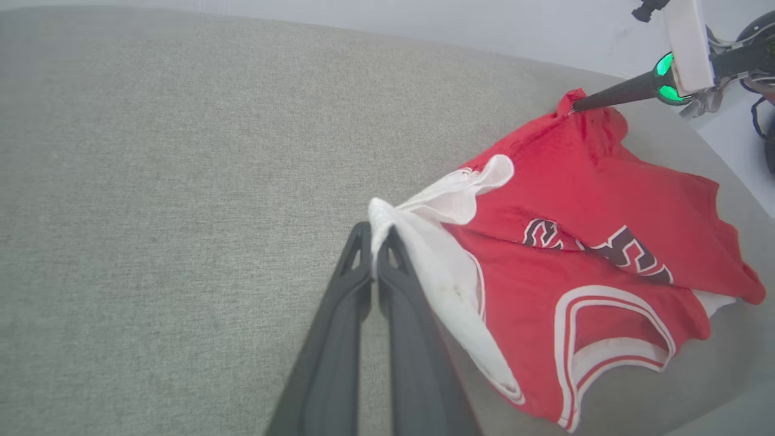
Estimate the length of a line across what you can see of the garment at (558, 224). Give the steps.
Real span ≈ 24.8 cm
Edges: (500, 140), (658, 370)
Span in pixels = √((658 - 500)² + (370 - 140)²) = 279 px
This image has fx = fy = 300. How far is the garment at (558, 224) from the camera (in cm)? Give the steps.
Depth = focal length × real span / span in pixels = 300 × 24.8 / 279 = 26.7 cm
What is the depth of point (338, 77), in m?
0.32
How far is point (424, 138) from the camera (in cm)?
29.7
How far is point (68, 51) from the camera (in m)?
0.27
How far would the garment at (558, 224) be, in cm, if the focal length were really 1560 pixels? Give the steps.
Depth = focal length × real span / span in pixels = 1560 × 24.8 / 279 = 138.7 cm
